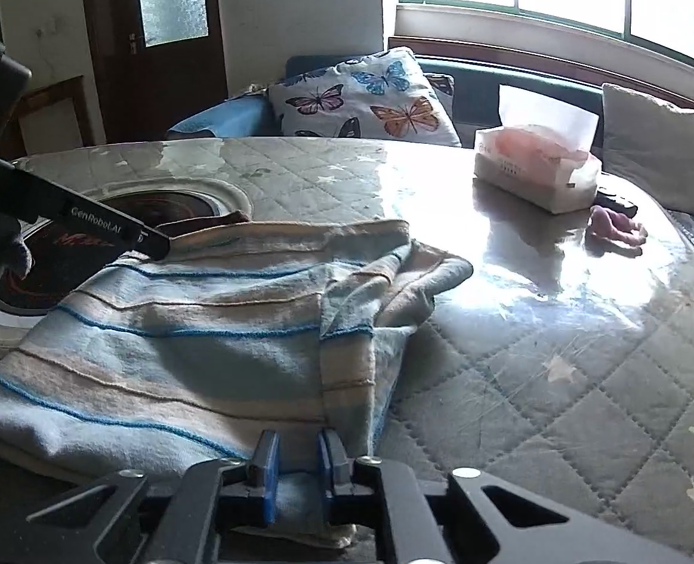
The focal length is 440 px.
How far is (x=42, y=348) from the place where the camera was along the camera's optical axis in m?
0.199

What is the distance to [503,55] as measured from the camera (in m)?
1.895

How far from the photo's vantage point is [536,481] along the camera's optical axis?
6.55 inches

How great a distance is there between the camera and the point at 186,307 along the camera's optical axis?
227 millimetres

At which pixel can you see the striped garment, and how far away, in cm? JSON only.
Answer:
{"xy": [201, 339], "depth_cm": 20.4}

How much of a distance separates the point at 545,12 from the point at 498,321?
2.650 meters

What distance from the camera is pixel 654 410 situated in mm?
197

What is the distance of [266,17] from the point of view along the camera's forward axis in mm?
1786

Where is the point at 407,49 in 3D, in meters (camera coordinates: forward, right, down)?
(1.591, 0.261, -0.925)

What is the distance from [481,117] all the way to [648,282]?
1.572 metres

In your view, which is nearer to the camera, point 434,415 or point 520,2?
point 434,415

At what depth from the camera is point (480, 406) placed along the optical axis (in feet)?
0.670

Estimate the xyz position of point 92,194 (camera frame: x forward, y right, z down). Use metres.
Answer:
(0.477, -0.308, -0.116)

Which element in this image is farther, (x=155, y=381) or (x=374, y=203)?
(x=374, y=203)

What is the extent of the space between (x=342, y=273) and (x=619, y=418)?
0.546ft

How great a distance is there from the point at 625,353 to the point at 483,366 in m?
0.103

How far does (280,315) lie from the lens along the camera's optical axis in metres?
0.207

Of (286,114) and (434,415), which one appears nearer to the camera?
(434,415)
